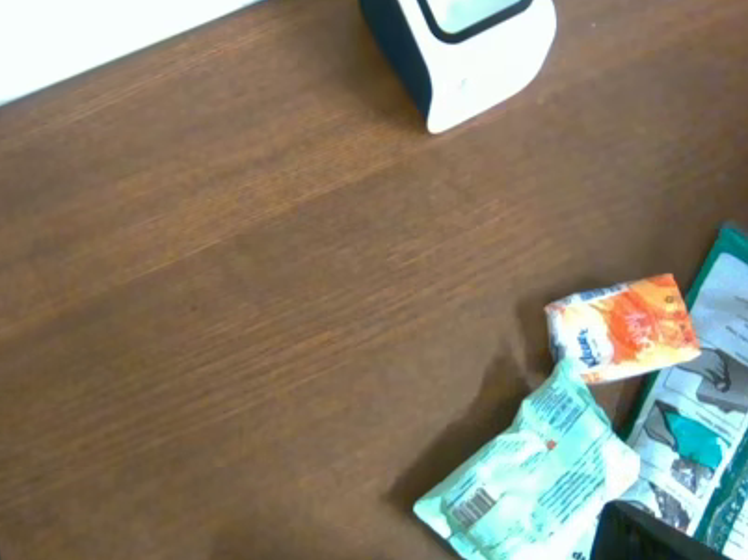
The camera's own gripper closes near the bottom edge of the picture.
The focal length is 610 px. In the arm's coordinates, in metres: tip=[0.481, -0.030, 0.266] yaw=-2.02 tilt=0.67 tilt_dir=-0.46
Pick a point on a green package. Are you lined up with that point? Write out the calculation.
Green package: pixel (514, 505)
Spot straight below the gripper: (293, 480)
Offset right in the picture ≈ 0.125 m
Offset up in the picture ≈ -0.012 m
Picture right, in the arm's axes = (cos(yaw), sin(yaw)) = (cos(-2.02), sin(-2.02)) = (-0.434, -0.901)
Picture up, in the arm's axes = (-sin(yaw), cos(yaw)) = (0.901, -0.434)
Move = offset right · picture right + offset up · picture up = 0.125 · (-0.434, -0.901) + (-0.012) · (0.901, -0.434) = (-0.065, -0.107) m
New position = tip + move = (0.481, -0.030) + (-0.065, -0.107) = (0.416, -0.137) m
Length of the move = √((-0.065)² + (-0.107)²) = 0.125 m
Lined up (within 0.02 m)? 0.125 ≥ 0.02, so no
